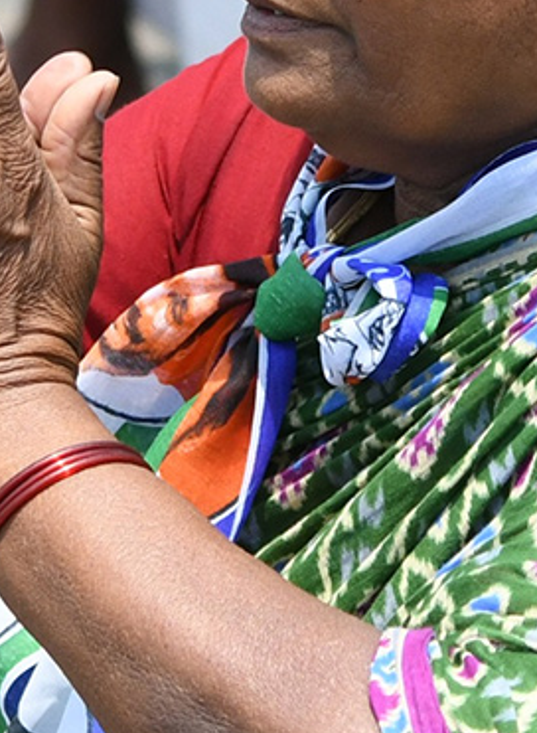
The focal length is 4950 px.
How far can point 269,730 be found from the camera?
9.97 feet

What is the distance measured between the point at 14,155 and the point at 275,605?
0.47 metres

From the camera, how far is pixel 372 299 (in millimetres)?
3675

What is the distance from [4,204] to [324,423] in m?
0.41

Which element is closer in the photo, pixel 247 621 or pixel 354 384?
pixel 247 621

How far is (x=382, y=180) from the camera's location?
4.03 meters

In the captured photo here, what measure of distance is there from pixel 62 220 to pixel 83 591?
17.9 inches

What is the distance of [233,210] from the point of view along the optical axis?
4.17m

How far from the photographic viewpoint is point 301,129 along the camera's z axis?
12.6 feet

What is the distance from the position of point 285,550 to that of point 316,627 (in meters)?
0.55

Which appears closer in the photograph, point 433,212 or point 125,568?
point 125,568

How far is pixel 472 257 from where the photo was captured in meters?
3.65

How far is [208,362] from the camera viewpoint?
396cm

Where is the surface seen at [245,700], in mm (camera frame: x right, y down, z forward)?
(-14, 205, 3051)

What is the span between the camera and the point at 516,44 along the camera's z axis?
3.65 m

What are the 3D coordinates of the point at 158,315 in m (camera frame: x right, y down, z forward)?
(-0.09, -0.04, 3.92)

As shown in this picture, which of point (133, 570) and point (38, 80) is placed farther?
point (38, 80)

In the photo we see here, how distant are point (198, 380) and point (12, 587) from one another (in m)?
0.77

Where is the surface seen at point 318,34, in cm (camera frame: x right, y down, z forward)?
(4, -25, 369)

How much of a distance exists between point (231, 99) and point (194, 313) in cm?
39

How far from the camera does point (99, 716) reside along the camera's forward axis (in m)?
3.16
